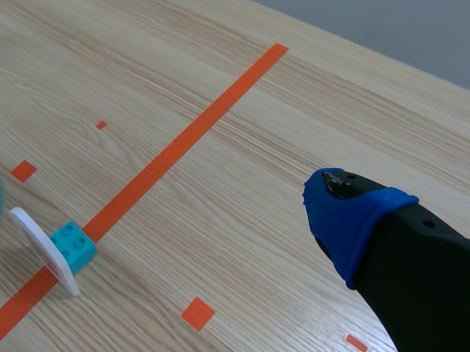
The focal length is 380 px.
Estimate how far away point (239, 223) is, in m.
0.330
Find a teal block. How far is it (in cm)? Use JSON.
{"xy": [77, 247], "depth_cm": 29.5}
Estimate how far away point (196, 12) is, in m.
0.502
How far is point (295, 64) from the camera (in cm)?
44.5
